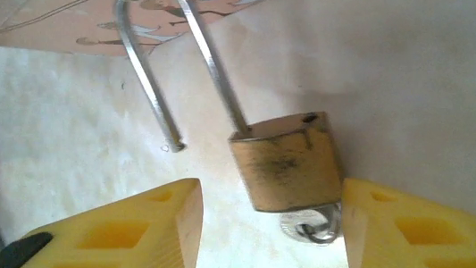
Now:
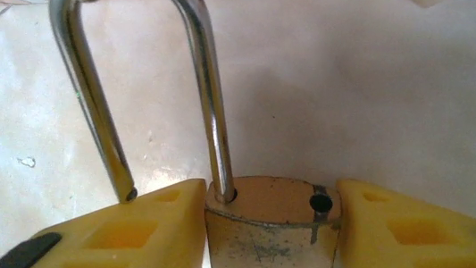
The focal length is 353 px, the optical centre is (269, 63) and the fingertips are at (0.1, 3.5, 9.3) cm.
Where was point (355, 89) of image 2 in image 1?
[355, 51]
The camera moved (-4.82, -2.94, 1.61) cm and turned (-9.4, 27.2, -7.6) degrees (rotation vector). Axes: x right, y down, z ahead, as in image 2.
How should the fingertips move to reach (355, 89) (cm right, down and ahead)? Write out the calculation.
In image 1: (355, 51)
Lens distortion: small
Without the rotation = (355, 51) rotated by (9.4, -27.2, 7.6) degrees = (189, -8)
Parallax in x = 189 − 355 = -166 px
Pixels from centre = 189 − 269 = -80 px
Depth = (focal length × move right − pixels from centre × move ahead) ÷ parallax = (353 × (-4.82) − (-80) × 1.61) ÷ (-166) = (-1701.46 − (-128.8)) ÷ (-166) = -1572.66 ÷ (-166) = 9.5 cm
Right of the camera = (x − centre x) × depth ÷ focal length = (355 − 269) × 9.5 ÷ 353 = 2.3 cm
Down from the camera = (y − centre y) × depth ÷ focal length = (89 − 63) × 9.5 ÷ 353 = 0.7 cm
Offset = (right, down, depth) − fingertips = (2.3, 0.7, 9.5) − (0.1, 3.5, 9.3) = (2.2, -2.8, 0.2) cm
Would closing now pinch that exact spot? no
